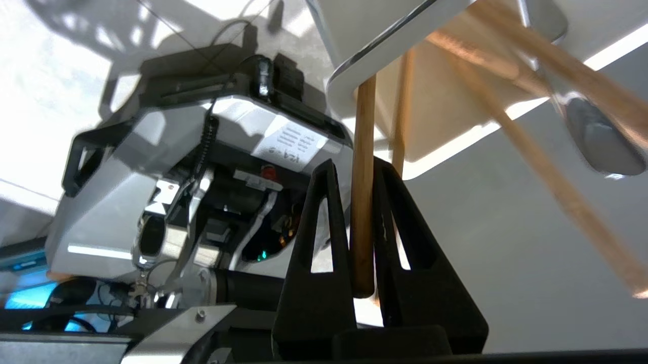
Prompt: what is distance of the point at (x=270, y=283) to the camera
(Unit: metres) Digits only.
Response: 0.519

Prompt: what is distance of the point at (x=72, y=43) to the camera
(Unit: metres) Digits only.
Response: 0.650

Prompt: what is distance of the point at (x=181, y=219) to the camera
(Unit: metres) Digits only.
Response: 0.692

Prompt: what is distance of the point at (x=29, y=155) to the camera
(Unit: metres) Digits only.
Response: 0.816

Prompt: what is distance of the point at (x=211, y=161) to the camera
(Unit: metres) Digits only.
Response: 0.592

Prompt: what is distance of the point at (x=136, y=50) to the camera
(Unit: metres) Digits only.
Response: 0.679

